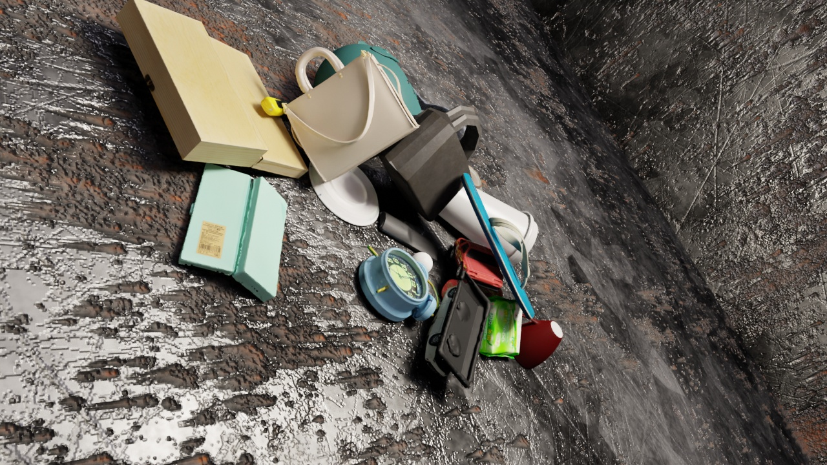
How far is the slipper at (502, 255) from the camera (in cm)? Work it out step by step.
Edge pixels: (462, 175), (531, 320)
Real size across the line of sight ≈ 29.7 cm
Size in pixels = √((531 - 462)² + (320 - 175)²) = 161 px
Focal length ≈ 590 px
Distance from the camera = focal length × real size / size in pixels = 590 × 29.7 / 161 = 108.8 cm
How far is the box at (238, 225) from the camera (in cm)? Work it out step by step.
Edge pixels: (263, 177), (237, 282)
Real size across the line of sight ≈ 14.6 cm
Size in pixels = √((263 - 237)² + (282 - 177)²) = 108 px
Distance from the camera = focal length × real size / size in pixels = 590 × 14.6 / 108 = 79.8 cm
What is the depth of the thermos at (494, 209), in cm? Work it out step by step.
Edge pixels: (449, 201), (533, 246)
Real size across the line of sight ≈ 20.1 cm
Size in pixels = √((533 - 449)² + (246 - 201)²) = 95 px
Distance from the camera = focal length × real size / size in pixels = 590 × 20.1 / 95 = 124.8 cm
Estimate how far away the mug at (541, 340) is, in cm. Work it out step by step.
Edge pixels: (534, 318), (534, 367)
Real size across the line of sight ≈ 9.7 cm
Size in pixels = 367 - 318 = 49 px
Distance from the camera = focal length × real size / size in pixels = 590 × 9.7 / 49 = 116.8 cm
